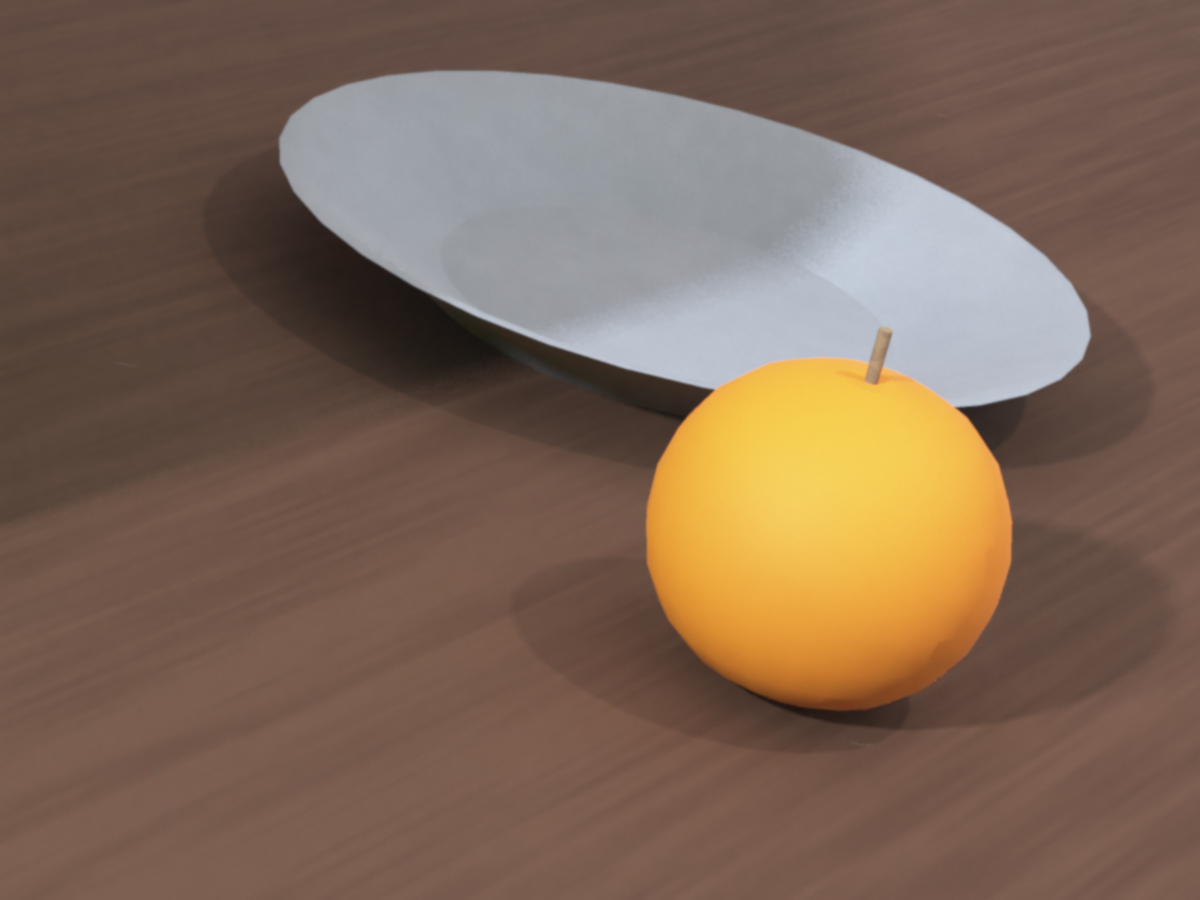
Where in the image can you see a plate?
(672, 238)

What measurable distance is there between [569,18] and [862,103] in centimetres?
8.6

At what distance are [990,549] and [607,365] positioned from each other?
11.9cm

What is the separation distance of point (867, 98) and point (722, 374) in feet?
0.796

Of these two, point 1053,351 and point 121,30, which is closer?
point 1053,351

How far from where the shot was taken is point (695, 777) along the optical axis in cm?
59.3

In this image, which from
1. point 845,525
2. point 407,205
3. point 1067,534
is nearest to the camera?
point 845,525

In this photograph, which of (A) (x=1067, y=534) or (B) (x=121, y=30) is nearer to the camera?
(A) (x=1067, y=534)

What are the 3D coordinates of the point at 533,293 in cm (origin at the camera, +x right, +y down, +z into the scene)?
(-1.5, -3.4, 76.9)

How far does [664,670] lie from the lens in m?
0.626

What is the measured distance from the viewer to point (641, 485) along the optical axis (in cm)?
69.8

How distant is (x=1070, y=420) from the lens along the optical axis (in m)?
0.785

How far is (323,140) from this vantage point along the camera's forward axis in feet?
2.564

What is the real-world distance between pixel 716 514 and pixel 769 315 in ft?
0.646

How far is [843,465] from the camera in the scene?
1.945 feet

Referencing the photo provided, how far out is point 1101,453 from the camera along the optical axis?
2.529 ft

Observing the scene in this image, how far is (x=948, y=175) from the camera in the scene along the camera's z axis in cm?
92.7

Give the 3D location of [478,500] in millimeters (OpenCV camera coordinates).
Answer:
(-23, 10, 674)
